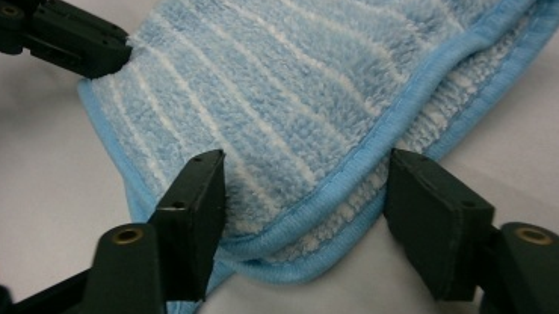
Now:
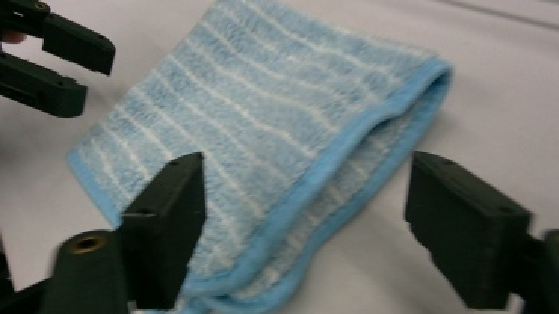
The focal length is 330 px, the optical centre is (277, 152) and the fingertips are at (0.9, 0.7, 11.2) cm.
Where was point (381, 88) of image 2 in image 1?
[466, 7]
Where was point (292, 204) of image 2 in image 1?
[349, 172]
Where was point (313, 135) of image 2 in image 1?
[378, 86]
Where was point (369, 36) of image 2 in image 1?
out of view
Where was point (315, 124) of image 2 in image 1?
[381, 71]
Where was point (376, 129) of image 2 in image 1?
[460, 64]
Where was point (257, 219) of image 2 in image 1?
[308, 184]
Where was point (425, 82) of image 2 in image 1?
out of view
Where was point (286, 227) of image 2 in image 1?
[339, 198]
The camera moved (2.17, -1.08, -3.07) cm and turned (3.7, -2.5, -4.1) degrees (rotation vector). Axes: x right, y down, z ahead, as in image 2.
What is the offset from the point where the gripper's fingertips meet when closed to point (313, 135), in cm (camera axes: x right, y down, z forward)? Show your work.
Same point in image 1: (378, 86)
Lens distortion: small
Without the rotation = (378, 86) rotated by (-3.7, 2.5, 4.1) degrees = (397, 115)
Parallax in x = 397 − 313 = 84 px
Pixels from centre = 397 − 277 = 120 px
Depth = (focal length × move right − pixels from centre × move ahead) ÷ parallax = (330 × 2.17 − 120 × (-3.07)) ÷ 84 = (716.1 − (-368.4)) ÷ 84 = 1084.5 ÷ 84 = 12.9 cm
Right of the camera = (x − centre x) × depth ÷ focal length = (313 − 277) × 12.9 ÷ 330 = 1.4 cm
Down from the camera = (y − centre y) × depth ÷ focal length = (135 − 152) × 12.9 ÷ 330 = -0.7 cm
From the fingertips = (right, down, depth) − fingertips = (1.4, -0.7, 12.9) − (0.9, 0.7, 11.2) = (0.5, -1.4, 1.7) cm
Between the fingers? no
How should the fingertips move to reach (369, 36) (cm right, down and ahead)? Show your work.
Same point in image 1: out of view, so can't triangulate
Depth by eye ≈ 15.7 cm
Right of the camera = (x − centre x) × depth ÷ focal length = (369 − 277) × 15.7 ÷ 330 = 4.4 cm
Down from the camera = (y − centre y) × depth ÷ focal length = (36 − 152) × 15.7 ÷ 330 = -5.5 cm
From the fingertips = (right, down, depth) − fingertips = (4.4, -5.5, 15.7) − (0.9, 0.7, 11.2) = (3.5, -6.2, 4.5) cm
Between the fingers? no
